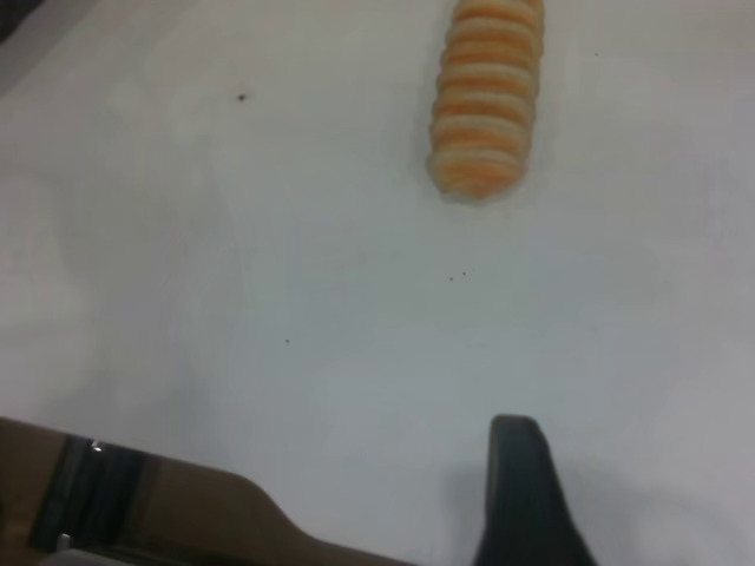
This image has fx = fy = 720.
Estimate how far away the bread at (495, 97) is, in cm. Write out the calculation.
Actual size: about 5.9 cm
Edges: (438, 89), (533, 103)
Size in the image = sqrt((533 - 438)^2 + (103 - 89)^2) = 96 px
Distance = focal length * actual size / size in the image = 720 * 5.9 / 96 = 44.2 cm
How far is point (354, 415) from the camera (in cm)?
43.8
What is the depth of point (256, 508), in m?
0.430
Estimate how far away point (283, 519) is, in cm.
42.8
